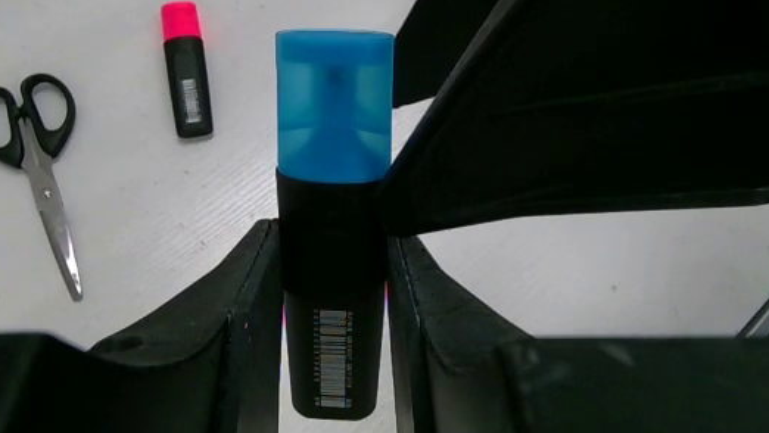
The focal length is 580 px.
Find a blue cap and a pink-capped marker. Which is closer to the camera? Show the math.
Blue cap: pixel (333, 112), depth ≈ 12.1 cm
Pink-capped marker: pixel (186, 69), depth ≈ 39.4 cm
Compare the depths: 12.1 < 39.4
Answer: blue cap
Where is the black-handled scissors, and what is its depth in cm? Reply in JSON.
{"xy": [30, 156], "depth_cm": 36.6}
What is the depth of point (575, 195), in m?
0.114
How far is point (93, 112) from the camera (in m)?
0.388
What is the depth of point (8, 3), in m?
0.417
